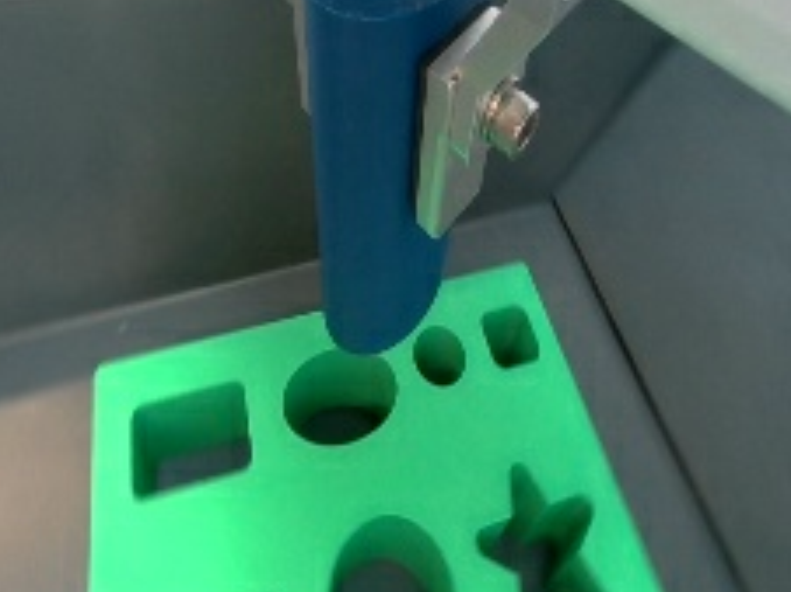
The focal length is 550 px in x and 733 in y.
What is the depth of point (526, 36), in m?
0.108
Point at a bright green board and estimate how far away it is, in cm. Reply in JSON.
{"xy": [484, 471], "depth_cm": 25.0}
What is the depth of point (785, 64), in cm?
6.2
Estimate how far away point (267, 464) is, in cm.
24.6
